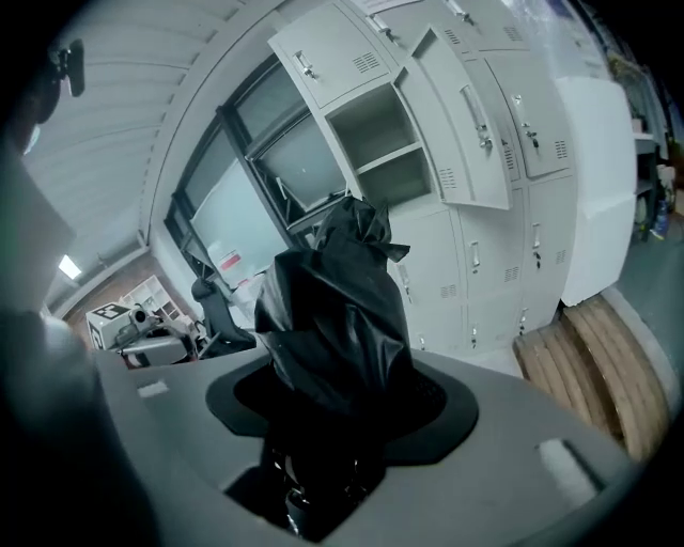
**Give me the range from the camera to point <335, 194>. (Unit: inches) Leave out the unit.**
55.2

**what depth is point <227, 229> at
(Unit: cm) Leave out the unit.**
187.5

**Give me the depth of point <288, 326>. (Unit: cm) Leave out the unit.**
7.8

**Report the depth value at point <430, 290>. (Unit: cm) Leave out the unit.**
63.0

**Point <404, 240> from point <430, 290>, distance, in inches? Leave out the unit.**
9.8

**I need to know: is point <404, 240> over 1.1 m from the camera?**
no

